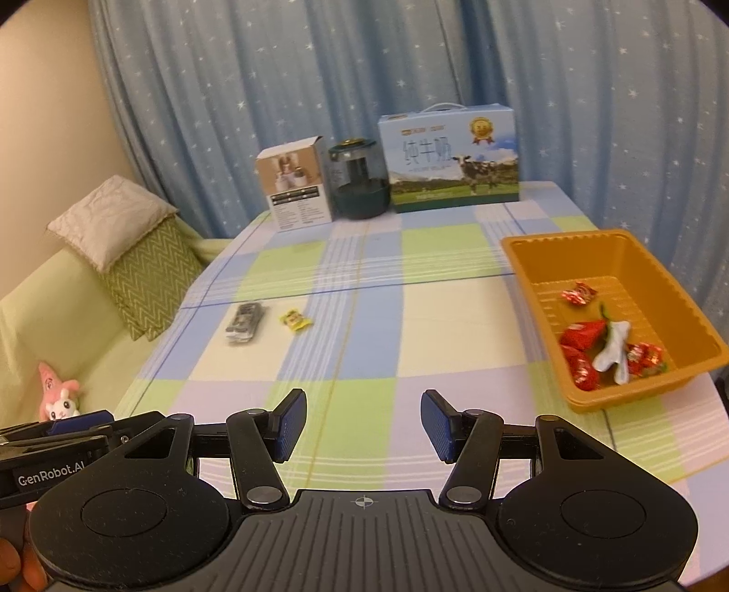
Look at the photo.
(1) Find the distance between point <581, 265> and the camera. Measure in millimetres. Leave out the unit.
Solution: 419
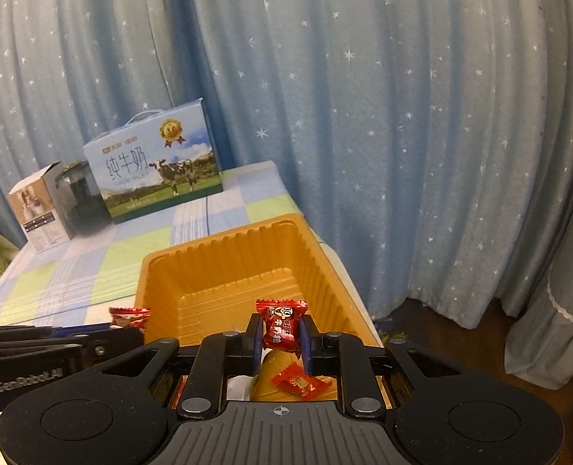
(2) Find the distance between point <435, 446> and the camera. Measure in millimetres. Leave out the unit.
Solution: 39
